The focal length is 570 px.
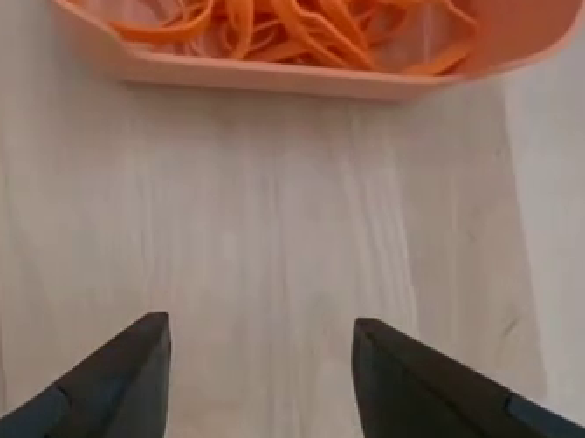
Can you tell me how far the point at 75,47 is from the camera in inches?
7.09

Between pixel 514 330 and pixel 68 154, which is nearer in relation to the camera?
pixel 68 154

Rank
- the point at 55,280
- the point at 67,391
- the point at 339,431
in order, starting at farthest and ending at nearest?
the point at 339,431
the point at 55,280
the point at 67,391

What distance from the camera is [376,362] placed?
0.096 meters

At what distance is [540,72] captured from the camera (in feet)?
0.775

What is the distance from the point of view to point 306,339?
0.631 ft

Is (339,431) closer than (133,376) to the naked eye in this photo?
No

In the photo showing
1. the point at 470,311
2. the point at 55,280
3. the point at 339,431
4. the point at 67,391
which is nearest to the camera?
the point at 67,391

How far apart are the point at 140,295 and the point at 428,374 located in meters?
0.116

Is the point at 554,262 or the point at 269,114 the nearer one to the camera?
the point at 269,114

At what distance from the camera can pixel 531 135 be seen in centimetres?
23.1

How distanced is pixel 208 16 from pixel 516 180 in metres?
0.130

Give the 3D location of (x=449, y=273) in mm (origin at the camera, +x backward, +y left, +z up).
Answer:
(-212, -55, -20)

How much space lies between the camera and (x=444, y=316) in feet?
0.687

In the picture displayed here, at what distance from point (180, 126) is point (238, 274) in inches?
2.10

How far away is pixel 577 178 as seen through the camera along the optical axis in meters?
0.235

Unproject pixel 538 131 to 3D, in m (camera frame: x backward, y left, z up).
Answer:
(-0.232, -0.093, 0.033)

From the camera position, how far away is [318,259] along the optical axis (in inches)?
7.78

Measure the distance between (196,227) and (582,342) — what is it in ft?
0.495

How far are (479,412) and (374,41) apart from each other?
0.160m

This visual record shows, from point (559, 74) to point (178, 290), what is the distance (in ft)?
0.561

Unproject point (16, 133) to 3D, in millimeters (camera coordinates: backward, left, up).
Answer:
(-171, 88, 27)

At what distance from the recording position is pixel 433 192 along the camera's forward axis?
0.215 metres
